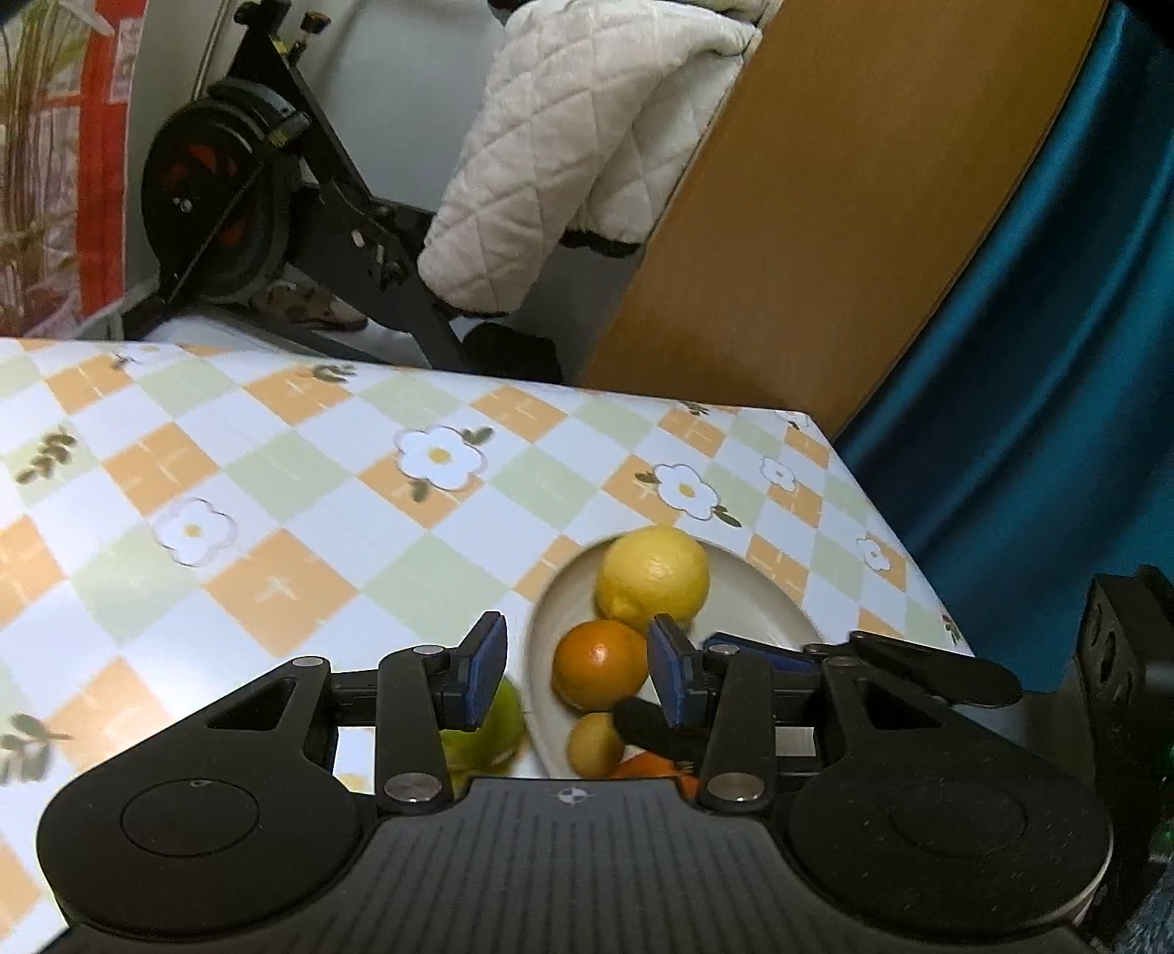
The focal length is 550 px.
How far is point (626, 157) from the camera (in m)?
0.610
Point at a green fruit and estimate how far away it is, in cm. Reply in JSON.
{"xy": [478, 750], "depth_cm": 18.6}
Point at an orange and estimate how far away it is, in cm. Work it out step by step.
Location: (601, 660)
Edges: (599, 620), (599, 711)
Span in the image = 711 − 620 = 91 px
Actual span ≈ 4.0 cm
Distance from the camera = focal length × actual span / span in the image = 550 × 4.0 / 91 = 24.2 cm
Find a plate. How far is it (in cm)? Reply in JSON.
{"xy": [743, 604], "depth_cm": 32.6}
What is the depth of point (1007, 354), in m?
0.464
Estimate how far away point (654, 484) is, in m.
0.397
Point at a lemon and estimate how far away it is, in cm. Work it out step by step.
Location: (654, 571)
Edges: (604, 555), (703, 602)
Span in the image = √((703 − 604)² + (602 − 555)²) = 110 px
Actual span ≈ 5.6 cm
Distance from the camera = focal length × actual span / span in the image = 550 × 5.6 / 110 = 28.0 cm
